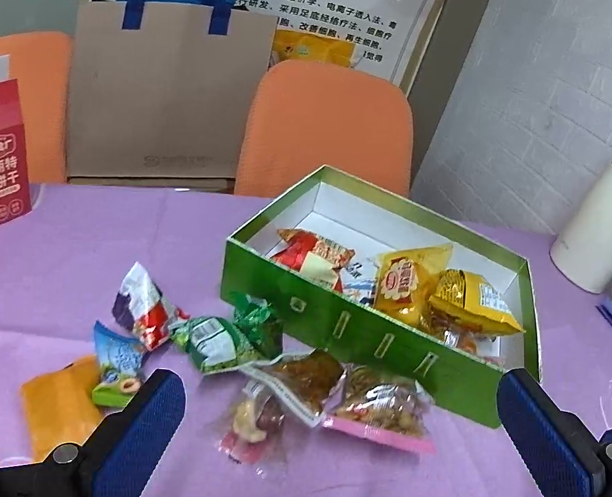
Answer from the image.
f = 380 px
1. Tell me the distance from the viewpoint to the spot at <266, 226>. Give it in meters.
I'd say 0.368 m.
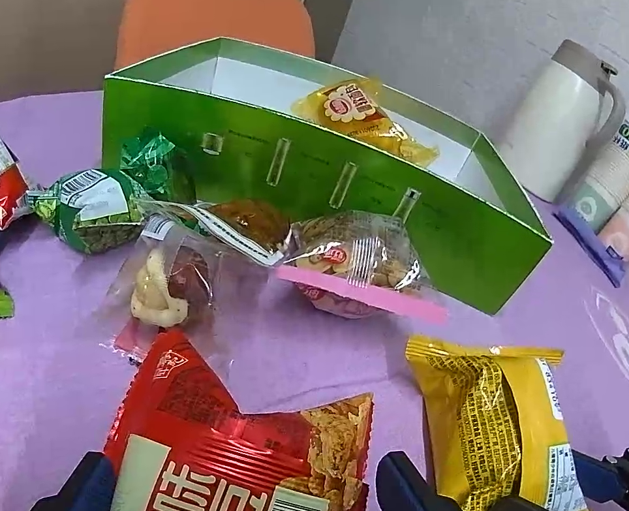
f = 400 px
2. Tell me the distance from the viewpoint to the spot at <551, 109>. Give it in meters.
I'd say 0.489 m.
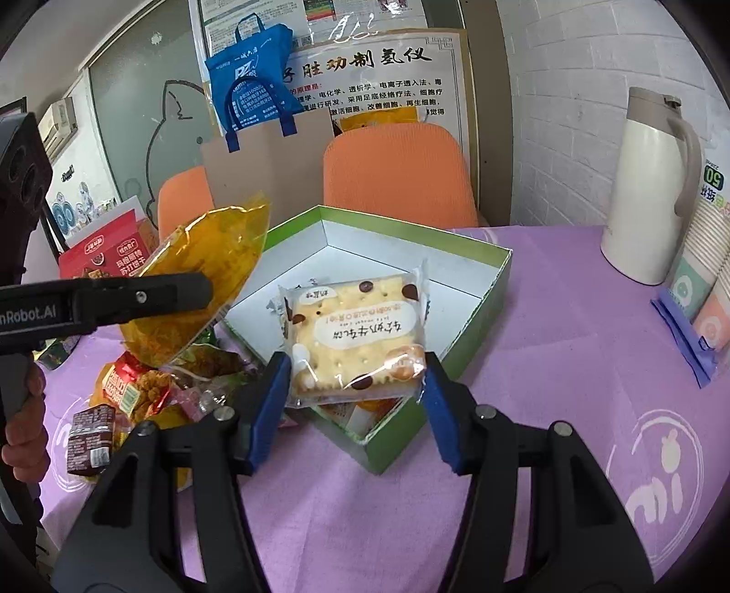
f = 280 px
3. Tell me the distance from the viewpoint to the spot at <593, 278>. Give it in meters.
I'd say 0.258 m.
